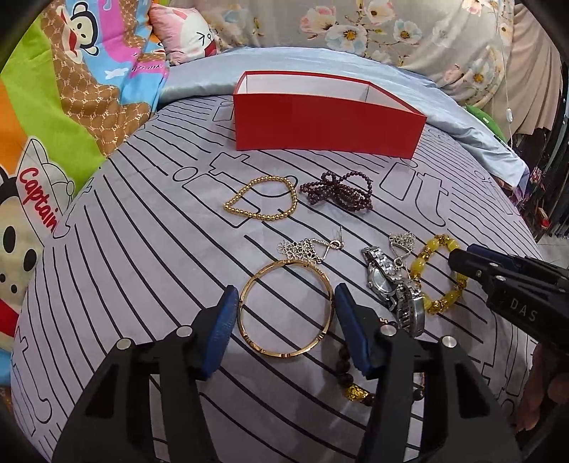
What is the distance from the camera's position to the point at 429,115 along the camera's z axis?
37.6 cm

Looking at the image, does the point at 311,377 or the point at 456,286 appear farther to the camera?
the point at 456,286

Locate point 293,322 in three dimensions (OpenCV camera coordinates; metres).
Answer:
(0.005, 0.052, 0.118)

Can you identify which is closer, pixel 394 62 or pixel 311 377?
pixel 311 377

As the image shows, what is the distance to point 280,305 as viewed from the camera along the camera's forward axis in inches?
4.91

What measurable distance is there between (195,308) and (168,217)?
0.273 feet

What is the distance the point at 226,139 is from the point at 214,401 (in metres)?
0.26

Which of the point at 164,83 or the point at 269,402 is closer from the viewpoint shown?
the point at 269,402

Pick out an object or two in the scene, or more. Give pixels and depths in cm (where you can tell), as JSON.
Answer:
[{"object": "gold charm", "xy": [356, 394], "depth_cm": 8.7}, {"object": "dark purple bead strand", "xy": [338, 191]}, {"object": "gold bead bracelet", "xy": [263, 199]}, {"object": "silver watch", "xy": [382, 281], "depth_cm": 13.3}, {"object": "open red box", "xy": [325, 119], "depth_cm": 20.6}, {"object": "gold bangle", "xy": [245, 303]}]

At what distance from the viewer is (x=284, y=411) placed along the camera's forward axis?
0.08 m

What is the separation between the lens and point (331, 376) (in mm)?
97

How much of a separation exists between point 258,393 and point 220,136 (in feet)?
0.88

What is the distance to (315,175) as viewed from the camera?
20.6cm

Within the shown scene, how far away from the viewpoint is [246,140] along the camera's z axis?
21.8 centimetres

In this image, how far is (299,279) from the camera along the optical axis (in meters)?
0.14

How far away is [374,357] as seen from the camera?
0.06 metres

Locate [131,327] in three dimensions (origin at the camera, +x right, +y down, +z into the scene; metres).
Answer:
(-0.096, 0.060, 0.103)

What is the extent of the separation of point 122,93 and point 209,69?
241mm
